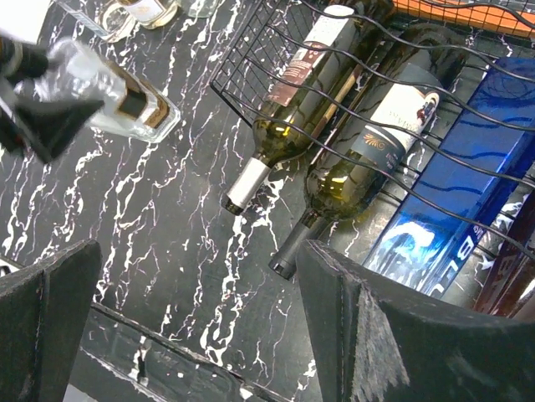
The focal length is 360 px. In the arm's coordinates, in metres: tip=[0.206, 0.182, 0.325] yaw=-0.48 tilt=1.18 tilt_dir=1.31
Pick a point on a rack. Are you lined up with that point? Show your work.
Rack: at (516, 31)
Where the gripper would land if it went straight down: (335, 277)
Error right in the picture ≈ 0.203 m
Error up in the picture ≈ 0.238 m
Picture right, in the arm's axes = (cos(yaw), sin(yaw)) = (cos(-0.48), sin(-0.48)) = (0.887, -0.462)
Picture up, in the arm's axes = (-sin(yaw), cos(yaw)) = (0.462, 0.887)
Move = error right × picture right + error up × picture up = 0.203 × (0.887, -0.462) + 0.238 × (0.462, 0.887) = (0.290, 0.117) m
New position = tip + move = (0.206, 0.182) + (0.290, 0.117) = (0.496, 0.299) m
Length of the move = √(0.290² + 0.117²) = 0.313 m
Lined up (within 0.02 m)? 0.313 ≥ 0.02, so no
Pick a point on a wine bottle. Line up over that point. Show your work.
Wine bottle: at (322, 70)
Where the gripper would land if it went straight down: (335, 277)
Error right in the picture ≈ 0.020 m (as if seen from straight overhead; perspective puts the point's pixel left of the landing spot)
Error up in the picture ≈ 0.213 m
Picture right, in the arm's axes = (cos(yaw), sin(yaw)) = (cos(-0.48), sin(-0.48)) = (0.887, -0.462)
Picture up, in the arm's axes = (-sin(yaw), cos(yaw)) = (0.462, 0.887)
Move = error right × picture right + error up × picture up = 0.020 × (0.887, -0.462) + 0.213 × (0.462, 0.887) = (0.116, 0.180) m
New position = tip + move = (0.206, 0.182) + (0.116, 0.180) = (0.322, 0.362) m
Length of the move = √(0.116² + 0.180²) = 0.214 m
Lined up to begin with (within 0.02 m)? 0.214 ≥ 0.02, so no
